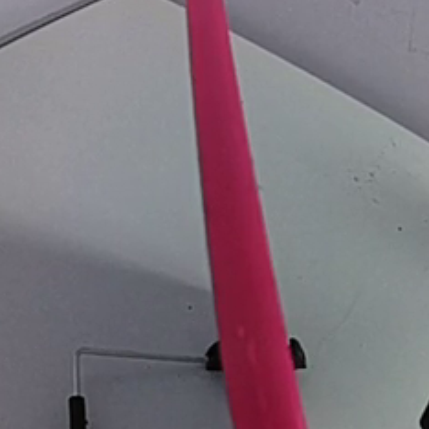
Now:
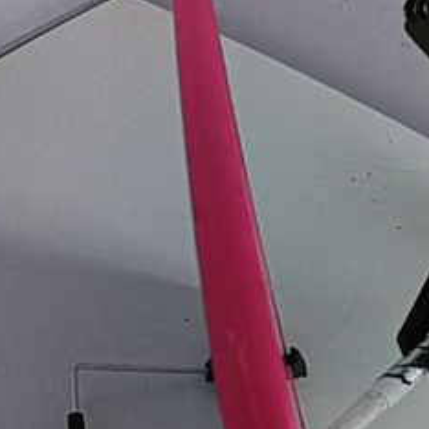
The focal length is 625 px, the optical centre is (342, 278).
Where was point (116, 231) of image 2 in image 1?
[122, 219]
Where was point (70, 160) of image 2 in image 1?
[78, 146]
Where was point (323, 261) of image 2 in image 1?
[325, 257]
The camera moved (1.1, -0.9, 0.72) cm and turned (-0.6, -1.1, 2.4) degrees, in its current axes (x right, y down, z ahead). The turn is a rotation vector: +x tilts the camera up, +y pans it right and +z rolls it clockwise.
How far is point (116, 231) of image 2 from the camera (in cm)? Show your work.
In image 1: (122, 219)
Lens distortion: too large to triangulate
Depth by eye ≈ 49.2 cm
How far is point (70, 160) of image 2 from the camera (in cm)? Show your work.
In image 1: (78, 146)
Lens distortion: too large to triangulate
Depth by eye ≈ 52.4 cm
